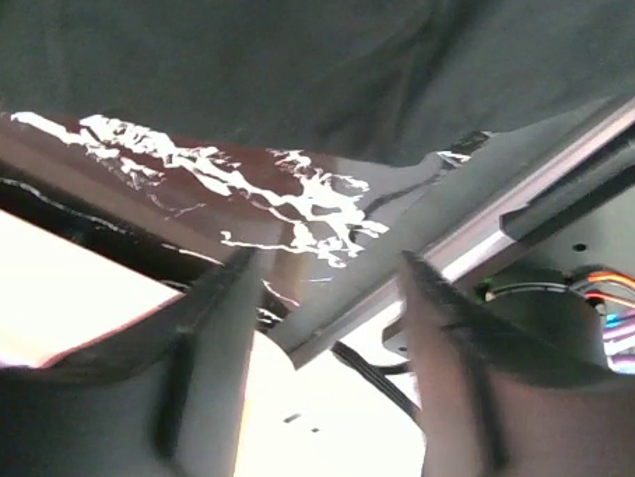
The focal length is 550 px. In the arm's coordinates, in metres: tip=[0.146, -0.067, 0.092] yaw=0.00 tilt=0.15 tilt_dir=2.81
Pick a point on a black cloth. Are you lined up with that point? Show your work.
Black cloth: at (372, 3)
Spot straight below the gripper: (364, 79)
Offset right in the picture ~ 0.001 m
Offset up in the picture ~ 0.031 m
Picture right, in the arm's axes = (cos(yaw), sin(yaw)) = (cos(0.00), sin(0.00)) = (1.000, 0.000)
Picture up, in the arm's axes = (-sin(yaw), cos(yaw)) = (0.000, 1.000)
Move = offset right * picture right + offset up * picture up = 0.001 * (1.000, 0.000) + 0.031 * (0.000, 1.000) = (0.001, 0.031) m
New position = tip + move = (0.146, -0.067) + (0.001, 0.031) = (0.147, -0.036) m
Distance to move = sqrt(0.001**2 + 0.031**2) = 0.031 m
Lined up (within 0.02 m)? 0.031 >= 0.02, so no
